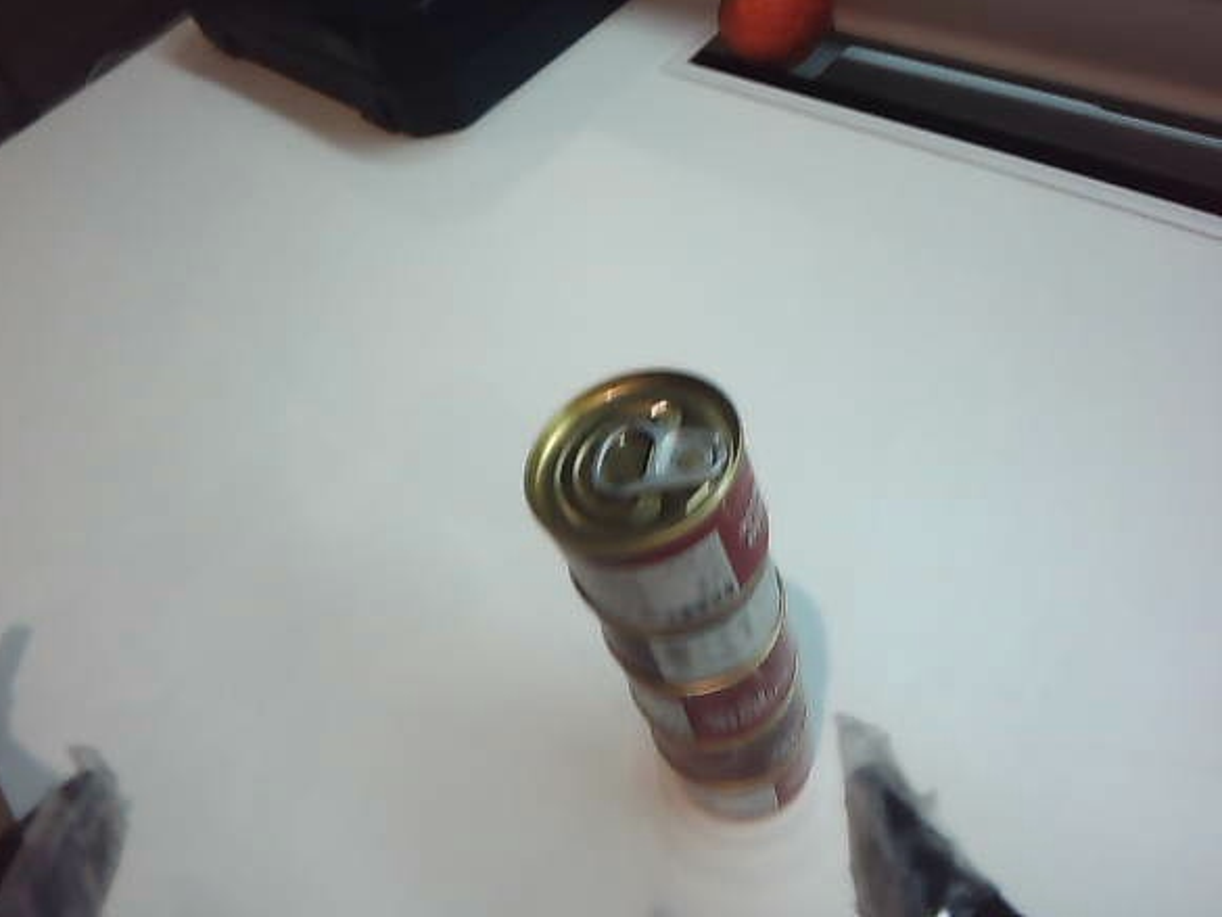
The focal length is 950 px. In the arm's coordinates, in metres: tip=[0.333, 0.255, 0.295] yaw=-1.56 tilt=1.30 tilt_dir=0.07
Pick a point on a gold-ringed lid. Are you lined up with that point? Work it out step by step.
Gold-ringed lid: pixel (638, 462)
Going straight down, the gripper lands: below the picture
Error right in the picture ≈ 0.005 m
Error up in the picture ≈ 0.107 m
Picture right, in the arm's axes = (cos(yaw), sin(yaw)) = (cos(-1.56), sin(-1.56)) = (0.011, -1.000)
Picture up, in the arm's axes = (-sin(yaw), cos(yaw)) = (1.000, 0.011)
Move = error right × picture right + error up × picture up = 0.005 × (0.011, -1.000) + 0.107 × (1.000, 0.011) = (0.107, -0.004) m
New position = tip + move = (0.333, 0.255) + (0.107, -0.004) = (0.440, 0.251) m
Length of the move = √(0.107² + (-0.004)²) = 0.107 m
Lined up (within 0.02 m)? 0.107 ≥ 0.02, so no
